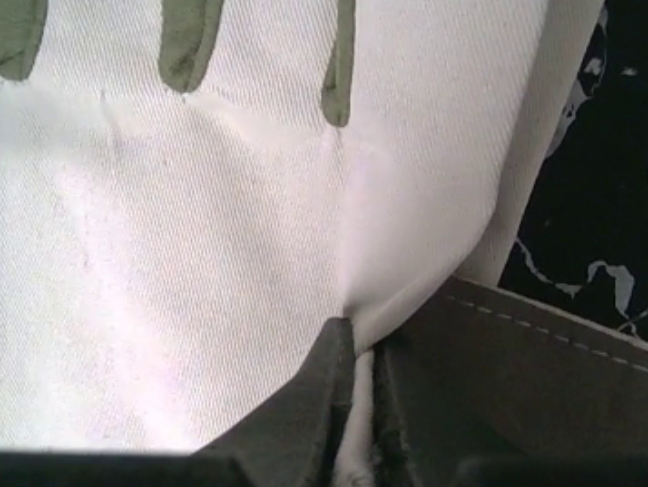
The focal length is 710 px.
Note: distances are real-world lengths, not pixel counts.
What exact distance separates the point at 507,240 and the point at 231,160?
5.8 cm

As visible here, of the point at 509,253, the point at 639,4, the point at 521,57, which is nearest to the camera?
the point at 521,57

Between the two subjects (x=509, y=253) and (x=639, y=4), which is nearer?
(x=639, y=4)

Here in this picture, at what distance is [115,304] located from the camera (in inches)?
6.41

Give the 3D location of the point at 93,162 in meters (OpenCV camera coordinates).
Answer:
(-0.049, -0.017, 0.155)

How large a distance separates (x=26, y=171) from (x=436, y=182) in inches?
3.60

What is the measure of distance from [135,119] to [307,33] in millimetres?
41

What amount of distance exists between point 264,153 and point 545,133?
5.7 cm

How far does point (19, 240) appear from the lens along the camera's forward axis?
0.165 m

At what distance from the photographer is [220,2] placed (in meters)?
0.137

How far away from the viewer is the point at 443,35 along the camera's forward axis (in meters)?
0.120

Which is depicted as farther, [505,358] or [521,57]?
[505,358]

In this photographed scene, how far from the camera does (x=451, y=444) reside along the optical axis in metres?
0.081

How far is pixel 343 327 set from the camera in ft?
0.443

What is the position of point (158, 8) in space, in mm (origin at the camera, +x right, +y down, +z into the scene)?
(-32, -46, 140)

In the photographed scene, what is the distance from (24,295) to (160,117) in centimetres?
5.6

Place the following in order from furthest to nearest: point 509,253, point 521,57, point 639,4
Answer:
point 509,253 > point 639,4 > point 521,57

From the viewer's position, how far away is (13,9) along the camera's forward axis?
14.7cm

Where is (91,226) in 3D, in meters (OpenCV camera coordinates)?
(-0.050, -0.004, 0.159)

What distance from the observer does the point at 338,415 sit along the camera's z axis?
93 mm

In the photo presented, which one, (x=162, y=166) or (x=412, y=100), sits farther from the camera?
(x=162, y=166)

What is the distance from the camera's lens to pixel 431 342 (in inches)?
5.69
